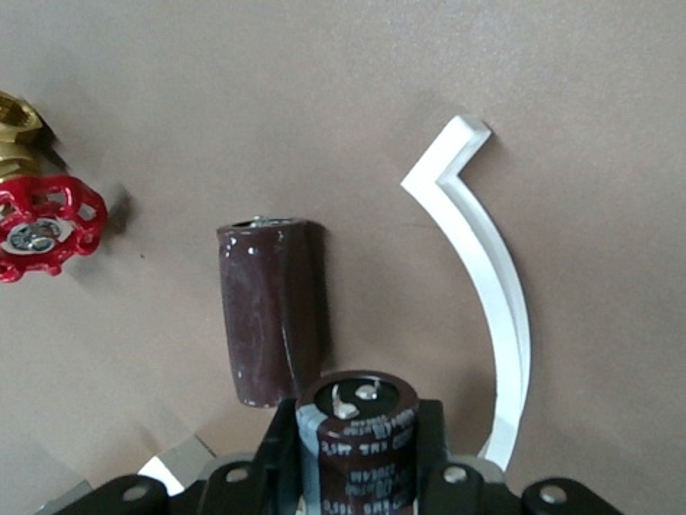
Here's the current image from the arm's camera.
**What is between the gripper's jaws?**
A brown capacitor with two metal terminals on top is between the jaws.

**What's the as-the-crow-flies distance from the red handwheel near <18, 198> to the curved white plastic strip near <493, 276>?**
~6.5 inches.

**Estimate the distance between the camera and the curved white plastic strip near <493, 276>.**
~6.1 inches.

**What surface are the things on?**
They are on a plain greyish-beige surface.

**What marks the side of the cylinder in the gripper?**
Pale printed lettering and a light stripe

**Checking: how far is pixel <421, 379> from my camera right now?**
~7.8 inches.

